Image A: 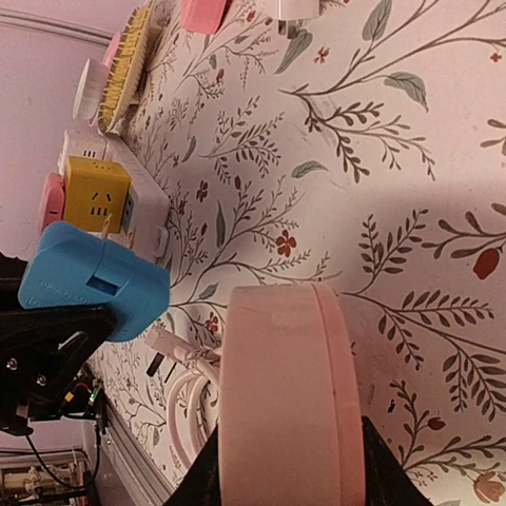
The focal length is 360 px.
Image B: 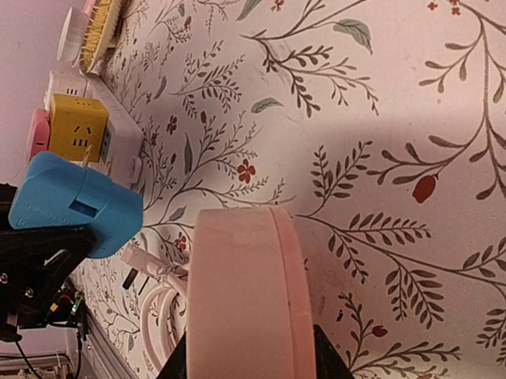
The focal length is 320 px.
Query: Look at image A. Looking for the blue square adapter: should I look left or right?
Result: left
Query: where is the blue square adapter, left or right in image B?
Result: left
